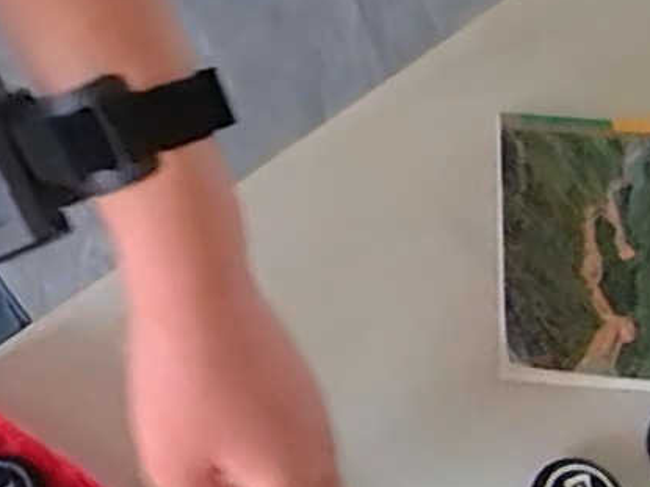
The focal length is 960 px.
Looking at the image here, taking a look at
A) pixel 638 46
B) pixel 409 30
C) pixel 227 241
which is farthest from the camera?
pixel 409 30

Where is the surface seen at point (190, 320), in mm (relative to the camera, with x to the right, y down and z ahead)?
(-46, 27, 336)

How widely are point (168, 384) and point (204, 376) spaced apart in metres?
0.013

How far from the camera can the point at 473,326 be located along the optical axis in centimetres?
50.3

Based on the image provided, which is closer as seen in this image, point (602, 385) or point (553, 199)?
point (602, 385)

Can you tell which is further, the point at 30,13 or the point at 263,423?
the point at 263,423

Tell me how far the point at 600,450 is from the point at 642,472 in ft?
0.074

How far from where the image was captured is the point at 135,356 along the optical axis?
342 mm

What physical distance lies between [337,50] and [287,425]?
1.028m

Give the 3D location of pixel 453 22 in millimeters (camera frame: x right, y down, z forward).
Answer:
(177, -304, 1302)

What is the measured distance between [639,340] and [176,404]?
264 millimetres

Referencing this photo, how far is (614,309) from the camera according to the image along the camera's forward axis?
501mm

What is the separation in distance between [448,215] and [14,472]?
268 mm

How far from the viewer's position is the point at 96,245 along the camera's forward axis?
3.534 ft

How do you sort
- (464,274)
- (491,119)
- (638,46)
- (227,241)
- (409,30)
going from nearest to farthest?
(227,241) → (464,274) → (491,119) → (638,46) → (409,30)

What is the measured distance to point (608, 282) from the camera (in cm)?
51.1

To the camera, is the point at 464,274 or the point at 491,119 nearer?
the point at 464,274

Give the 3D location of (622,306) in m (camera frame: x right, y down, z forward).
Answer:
(0.159, 0.034, 0.502)

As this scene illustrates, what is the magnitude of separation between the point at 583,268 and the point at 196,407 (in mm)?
261

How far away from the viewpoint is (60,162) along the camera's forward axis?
1.120ft

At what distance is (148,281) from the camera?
0.336 m

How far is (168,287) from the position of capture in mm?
335

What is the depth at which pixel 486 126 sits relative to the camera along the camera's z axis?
0.587m
